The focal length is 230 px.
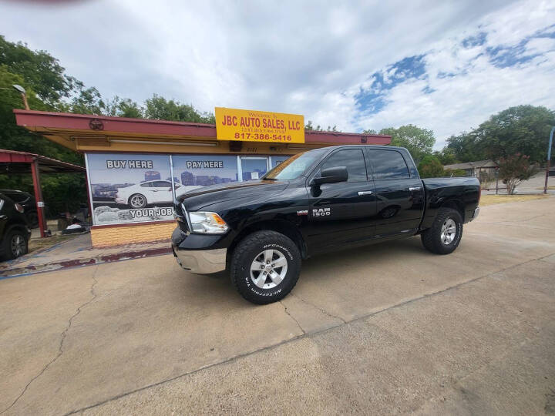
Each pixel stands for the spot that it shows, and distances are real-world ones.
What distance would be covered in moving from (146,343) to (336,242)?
7.72 feet

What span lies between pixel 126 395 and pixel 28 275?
437cm

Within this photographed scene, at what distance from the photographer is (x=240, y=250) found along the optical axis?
2428 millimetres

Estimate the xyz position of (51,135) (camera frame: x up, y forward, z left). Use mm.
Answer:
(1828, 5648, 5677)

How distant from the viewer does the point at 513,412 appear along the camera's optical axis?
133 cm

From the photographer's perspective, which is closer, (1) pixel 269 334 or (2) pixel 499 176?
(1) pixel 269 334

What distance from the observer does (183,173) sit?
6.91 metres

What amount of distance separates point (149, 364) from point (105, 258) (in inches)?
155

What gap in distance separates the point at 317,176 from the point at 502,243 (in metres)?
4.67

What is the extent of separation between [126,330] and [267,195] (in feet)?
6.64

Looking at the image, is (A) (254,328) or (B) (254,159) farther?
(B) (254,159)

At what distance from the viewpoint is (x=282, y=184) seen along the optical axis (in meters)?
2.76

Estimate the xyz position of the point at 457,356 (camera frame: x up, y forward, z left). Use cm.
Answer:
(-116, 176, -141)

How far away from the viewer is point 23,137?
11.8 m

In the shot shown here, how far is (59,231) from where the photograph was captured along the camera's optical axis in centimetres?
900

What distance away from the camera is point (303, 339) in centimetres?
201

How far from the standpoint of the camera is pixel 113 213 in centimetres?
623

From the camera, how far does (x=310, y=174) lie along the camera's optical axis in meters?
2.91

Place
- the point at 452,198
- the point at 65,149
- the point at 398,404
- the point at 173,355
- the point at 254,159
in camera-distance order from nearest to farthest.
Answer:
the point at 398,404 → the point at 173,355 → the point at 452,198 → the point at 254,159 → the point at 65,149

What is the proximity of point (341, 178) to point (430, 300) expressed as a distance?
1.71 metres

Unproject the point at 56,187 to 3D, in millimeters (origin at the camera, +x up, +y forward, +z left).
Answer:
(1210, 13336, 13083)

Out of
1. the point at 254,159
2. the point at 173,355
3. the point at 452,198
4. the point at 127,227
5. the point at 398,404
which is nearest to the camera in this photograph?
the point at 398,404

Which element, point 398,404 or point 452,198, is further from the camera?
point 452,198
